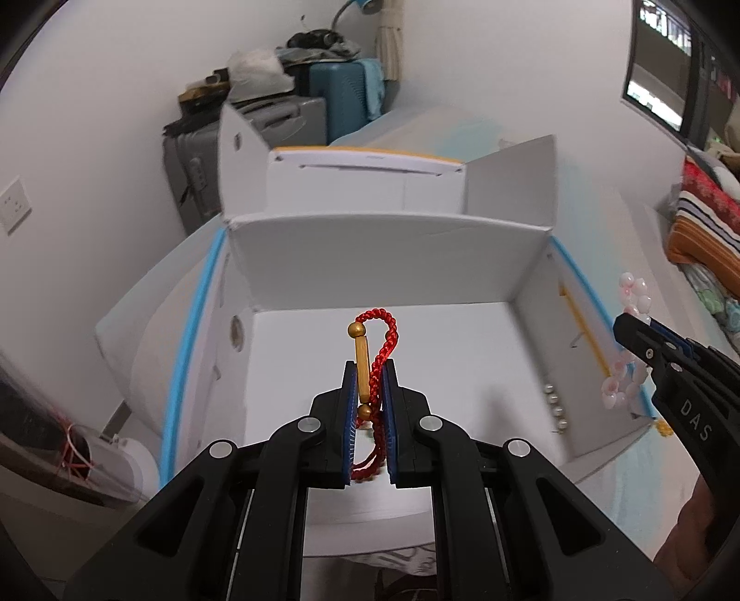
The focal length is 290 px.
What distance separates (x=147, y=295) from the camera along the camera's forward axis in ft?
1.146

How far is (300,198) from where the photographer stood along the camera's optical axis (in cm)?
43.0

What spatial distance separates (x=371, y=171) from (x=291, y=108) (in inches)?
16.50

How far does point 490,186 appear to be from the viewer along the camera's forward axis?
1.283 feet

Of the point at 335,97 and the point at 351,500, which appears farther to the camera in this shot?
the point at 335,97

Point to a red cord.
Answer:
(383, 345)

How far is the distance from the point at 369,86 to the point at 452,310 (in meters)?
0.972

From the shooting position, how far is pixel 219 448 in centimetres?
6.3

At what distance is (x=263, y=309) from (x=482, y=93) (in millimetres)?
1216

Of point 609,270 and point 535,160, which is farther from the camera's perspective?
point 609,270

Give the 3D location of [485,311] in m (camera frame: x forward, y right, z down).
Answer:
(0.336, 0.149, 0.009)

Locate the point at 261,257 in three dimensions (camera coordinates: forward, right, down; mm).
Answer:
(251, -99, -44)

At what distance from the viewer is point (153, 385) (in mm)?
246

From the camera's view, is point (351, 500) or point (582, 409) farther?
point (582, 409)

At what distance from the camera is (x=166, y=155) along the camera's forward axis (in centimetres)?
52.8

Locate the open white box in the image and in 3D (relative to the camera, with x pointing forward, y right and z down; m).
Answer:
(532, 333), at (0.308, 0.204, 0.037)

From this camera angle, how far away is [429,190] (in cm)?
46.0

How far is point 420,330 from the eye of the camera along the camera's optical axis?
310 mm

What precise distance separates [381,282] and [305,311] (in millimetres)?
91
